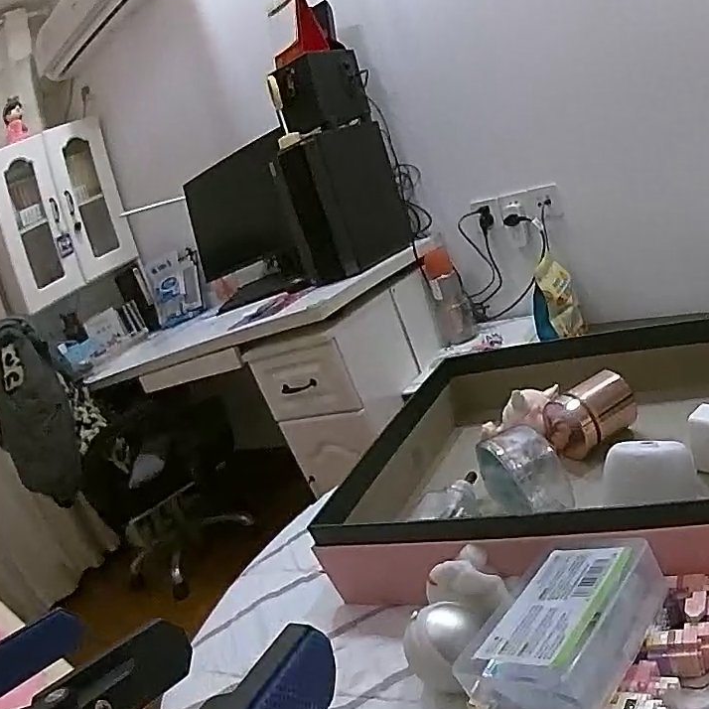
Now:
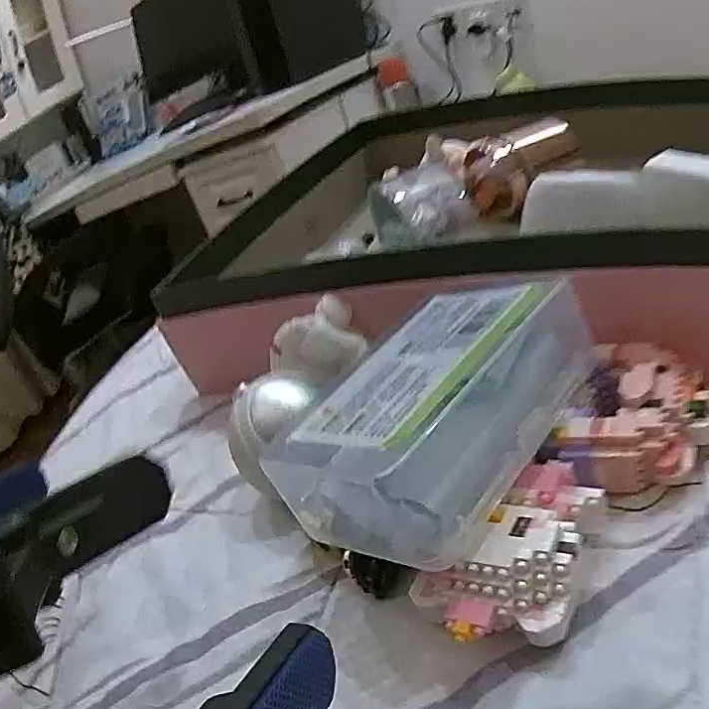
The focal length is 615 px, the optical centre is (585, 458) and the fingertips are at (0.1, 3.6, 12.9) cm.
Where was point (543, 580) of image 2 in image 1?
out of view
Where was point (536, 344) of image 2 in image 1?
[629, 585]
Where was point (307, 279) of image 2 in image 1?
[449, 530]
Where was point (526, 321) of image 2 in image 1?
[626, 578]
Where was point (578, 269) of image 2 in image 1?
[651, 529]
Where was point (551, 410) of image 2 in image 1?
[642, 628]
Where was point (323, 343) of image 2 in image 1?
[471, 581]
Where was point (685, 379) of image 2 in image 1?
out of view
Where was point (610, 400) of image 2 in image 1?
[678, 616]
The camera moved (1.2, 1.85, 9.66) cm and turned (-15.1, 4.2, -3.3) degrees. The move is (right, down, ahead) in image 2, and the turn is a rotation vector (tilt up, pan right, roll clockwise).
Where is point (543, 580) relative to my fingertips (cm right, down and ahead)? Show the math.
Same point in image 1: out of view, so can't triangulate
Depth ~ 14.3 cm
Right of the camera = (x - centre x) * depth / focal length = (543 - 585) * 14.3 / 615 = -1.0 cm
Down from the camera = (y - centre y) * depth / focal length = (580 - 458) * 14.3 / 615 = 2.8 cm
From the fingertips = (right, down, depth) - fingertips = (-1.0, 2.8, 14.3) - (0.1, 3.6, 12.9) = (-1.1, -0.8, 1.4) cm
Is that point where the fingertips would close? no
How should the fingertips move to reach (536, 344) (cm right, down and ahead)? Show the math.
Same point in image 1: (629, 585)
Lens distortion: too large to triangulate
Depth ~ 16.4 cm
Right of the camera = (x - centre x) * depth / focal length = (536 - 585) * 16.4 / 615 = -1.3 cm
Down from the camera = (y - centre y) * depth / focal length = (344 - 458) * 16.4 / 615 = -3.0 cm
From the fingertips = (right, down, depth) - fingertips = (-1.3, -3.0, 16.4) - (0.1, 3.6, 12.9) = (-1.4, -6.6, 3.5) cm
Is that point where the fingertips would close? no
